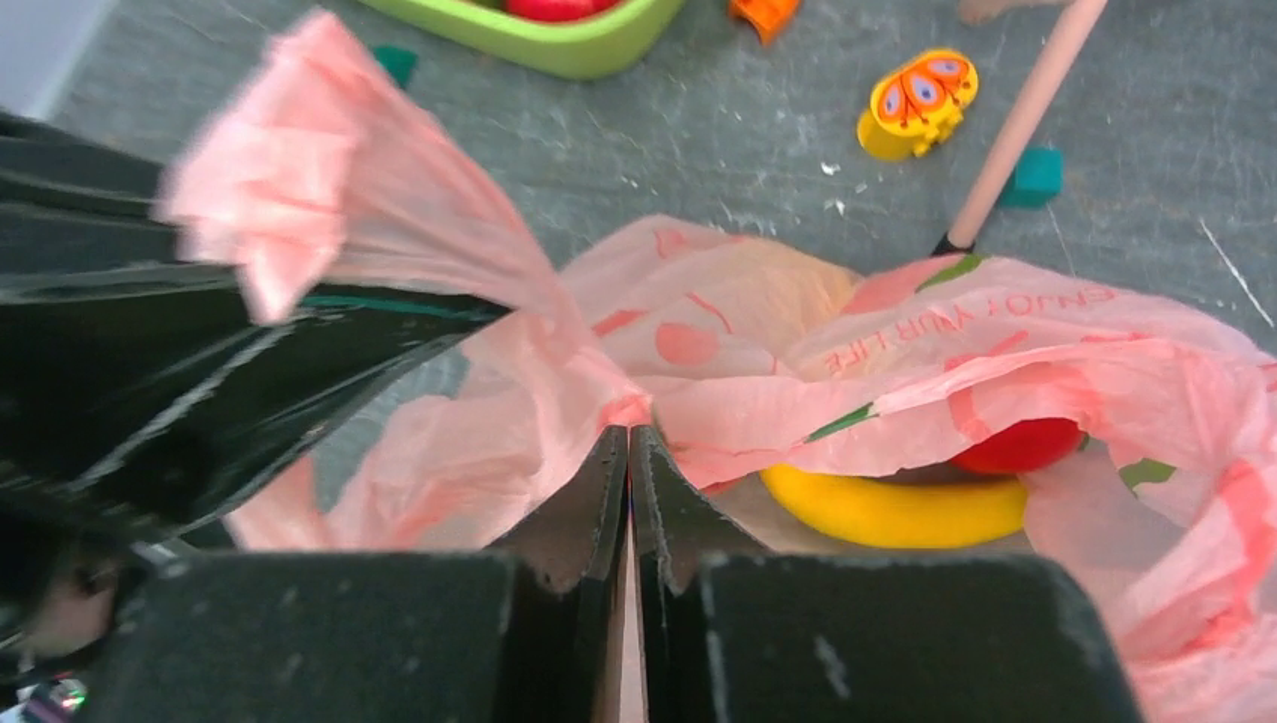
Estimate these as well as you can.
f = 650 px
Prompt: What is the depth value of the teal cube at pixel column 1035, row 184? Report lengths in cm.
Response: About 35.4 cm.

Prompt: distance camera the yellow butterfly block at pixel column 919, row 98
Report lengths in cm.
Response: The depth is 36.1 cm.

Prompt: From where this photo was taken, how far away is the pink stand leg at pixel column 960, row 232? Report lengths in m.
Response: I'd say 0.345 m.

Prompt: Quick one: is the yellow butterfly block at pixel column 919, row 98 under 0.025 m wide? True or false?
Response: false

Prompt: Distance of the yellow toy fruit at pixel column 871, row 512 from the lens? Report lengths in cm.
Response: Somewhere near 32.3 cm.

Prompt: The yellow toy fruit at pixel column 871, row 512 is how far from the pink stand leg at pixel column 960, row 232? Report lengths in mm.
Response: approx 156 mm

